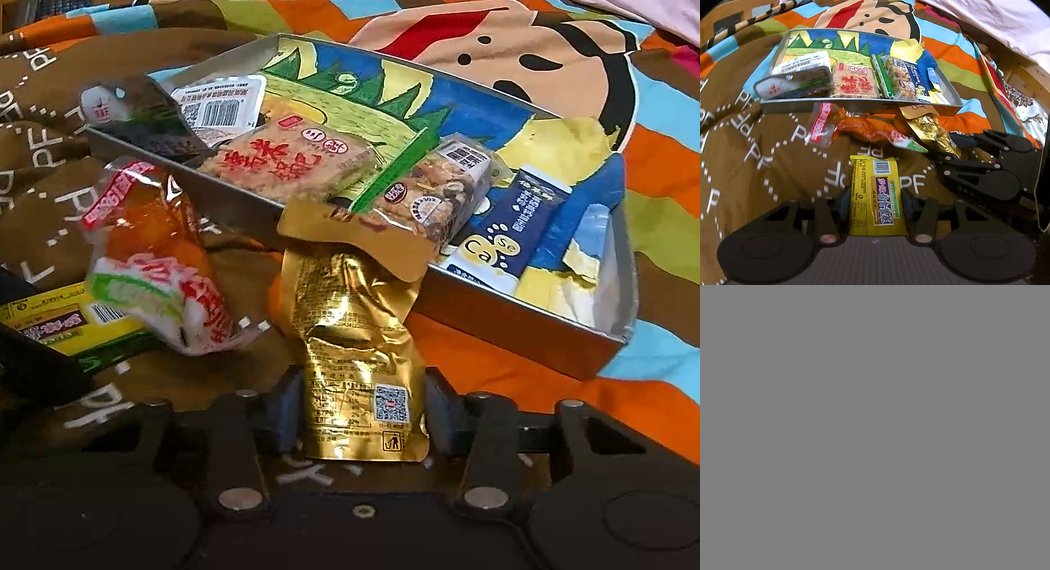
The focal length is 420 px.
- What's the depth to the spot at pixel (649, 49)?
- 33.9 centimetres
- What is the distance between the camera and the orange snack bag at (156, 272)?
- 13.4 centimetres
- Depth reading at the spot at pixel (336, 0)?
- 45.7 centimetres
- Which sits further from the lens, the gold foil pouch at (352, 332) or the colourful striped bedspread at (696, 226)?
- the colourful striped bedspread
- Determine the additional camera distance of the spot at pixel (484, 160) over the spot at pixel (681, 334).
- 6.2 centimetres
- How far do you reckon the orange snack bag at (156, 272) is from the colourful striped bedspread at (696, 226)?
- 36.7 centimetres
